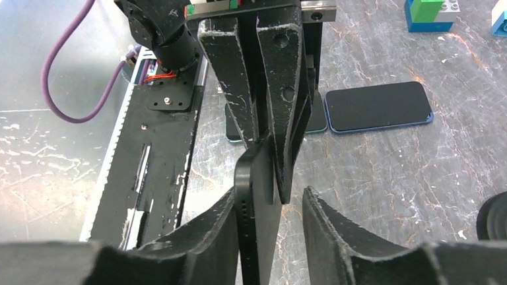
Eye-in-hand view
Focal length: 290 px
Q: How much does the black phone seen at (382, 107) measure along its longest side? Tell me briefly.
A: Estimated 5.8 inches.
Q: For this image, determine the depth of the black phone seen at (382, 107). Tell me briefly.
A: 16.2 inches.
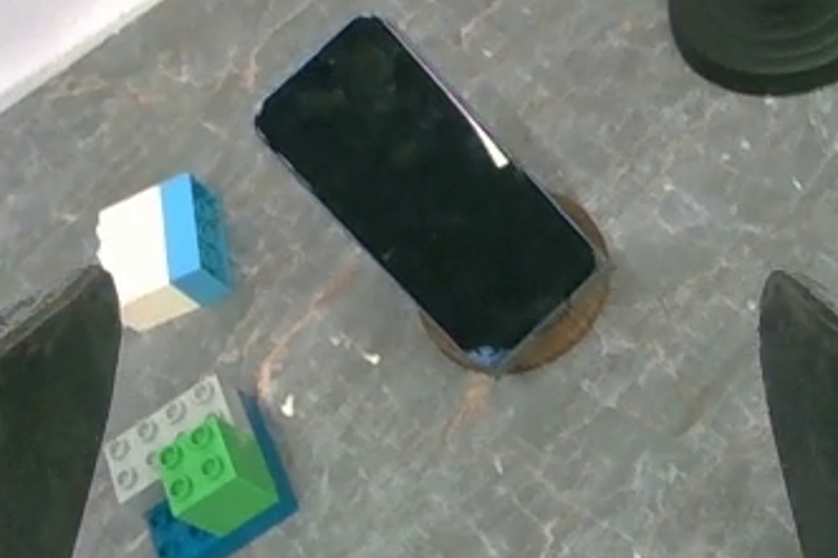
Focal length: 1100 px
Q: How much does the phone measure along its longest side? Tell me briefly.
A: Estimated 5.8 inches.
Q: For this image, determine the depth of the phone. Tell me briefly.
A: 17.1 inches.
